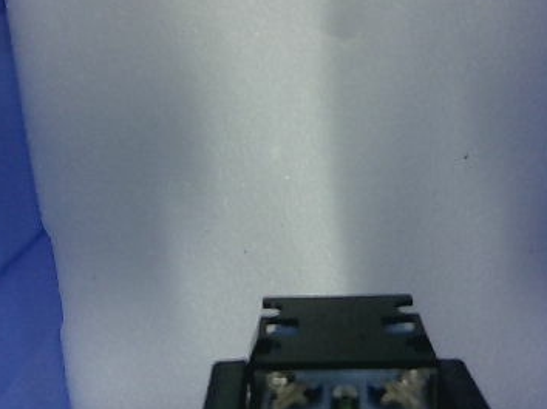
point (51,318) observed depth: 25 cm
depth reading for point (421,218): 24 cm
point (150,264) camera distance: 25 cm
distance from point (150,264) to point (231,73): 7 cm
range to point (277,87): 23 cm
distance point (277,87) to point (115,334): 10 cm
point (195,320) depth value: 26 cm
